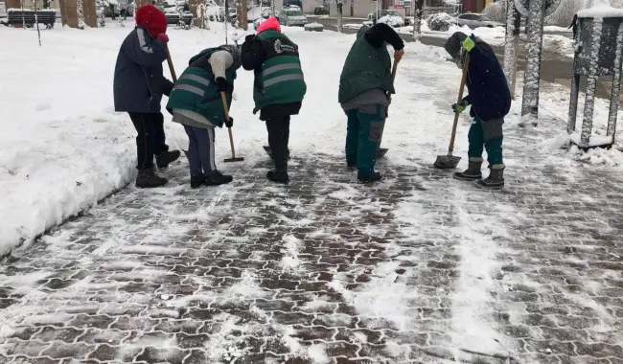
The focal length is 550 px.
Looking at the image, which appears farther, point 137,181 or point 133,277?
point 137,181

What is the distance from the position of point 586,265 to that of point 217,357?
8.71 ft

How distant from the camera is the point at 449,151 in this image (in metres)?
6.36

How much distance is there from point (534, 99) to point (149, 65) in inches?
222

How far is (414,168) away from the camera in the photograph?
6.39 metres

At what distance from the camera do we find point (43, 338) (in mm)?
3016

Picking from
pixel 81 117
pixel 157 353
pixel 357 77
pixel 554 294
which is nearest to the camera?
pixel 157 353

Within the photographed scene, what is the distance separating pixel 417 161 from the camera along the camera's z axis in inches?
262

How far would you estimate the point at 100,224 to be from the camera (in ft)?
15.5

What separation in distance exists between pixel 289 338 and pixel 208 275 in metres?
0.98

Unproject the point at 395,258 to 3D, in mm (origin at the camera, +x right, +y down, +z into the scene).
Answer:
(612, 556, 4051)

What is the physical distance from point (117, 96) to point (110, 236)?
1.61m

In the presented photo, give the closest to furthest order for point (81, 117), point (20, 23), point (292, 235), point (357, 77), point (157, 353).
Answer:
point (157, 353) → point (292, 235) → point (357, 77) → point (81, 117) → point (20, 23)

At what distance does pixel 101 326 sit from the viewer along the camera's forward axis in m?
3.15

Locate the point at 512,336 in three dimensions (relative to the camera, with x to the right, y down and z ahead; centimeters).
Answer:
(110, 85, 303)

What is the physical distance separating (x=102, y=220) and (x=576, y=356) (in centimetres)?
379

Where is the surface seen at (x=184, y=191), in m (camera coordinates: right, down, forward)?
(-1.29, 0.09, 5.64)

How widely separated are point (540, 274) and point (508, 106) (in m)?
2.30

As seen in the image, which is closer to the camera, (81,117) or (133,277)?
(133,277)

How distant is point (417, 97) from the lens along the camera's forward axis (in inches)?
439

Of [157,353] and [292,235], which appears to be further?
[292,235]

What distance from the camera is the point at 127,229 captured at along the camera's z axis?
4621 millimetres

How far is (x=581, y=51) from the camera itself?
663 centimetres
